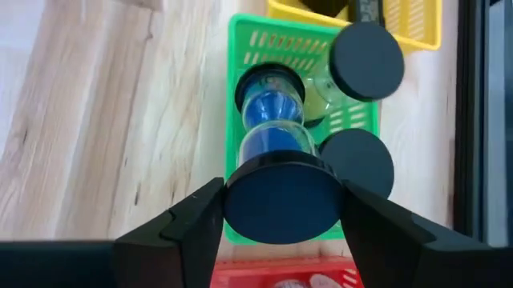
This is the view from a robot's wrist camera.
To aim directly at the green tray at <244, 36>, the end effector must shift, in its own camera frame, up.
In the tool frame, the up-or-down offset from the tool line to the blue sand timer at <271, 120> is two centimetres up.
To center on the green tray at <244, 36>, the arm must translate left.
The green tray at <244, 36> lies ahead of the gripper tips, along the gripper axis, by eleven centimetres.
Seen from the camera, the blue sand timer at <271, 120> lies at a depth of thirteen centimetres.
